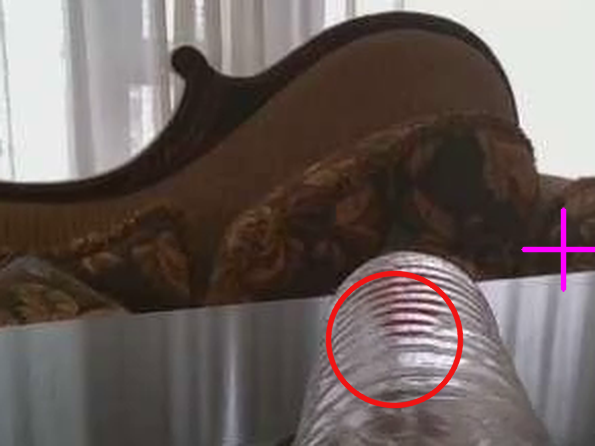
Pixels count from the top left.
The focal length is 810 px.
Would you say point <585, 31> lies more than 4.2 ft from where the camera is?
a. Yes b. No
a
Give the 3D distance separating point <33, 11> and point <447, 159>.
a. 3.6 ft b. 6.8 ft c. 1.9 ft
a
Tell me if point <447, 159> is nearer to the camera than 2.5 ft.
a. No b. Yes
a
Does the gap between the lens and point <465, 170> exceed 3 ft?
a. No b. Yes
b
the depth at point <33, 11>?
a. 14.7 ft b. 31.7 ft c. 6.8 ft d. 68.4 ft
c
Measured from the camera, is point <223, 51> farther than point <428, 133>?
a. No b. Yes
b
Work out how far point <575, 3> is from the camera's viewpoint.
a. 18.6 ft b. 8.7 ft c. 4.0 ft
b
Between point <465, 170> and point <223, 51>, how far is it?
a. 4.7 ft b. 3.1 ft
b
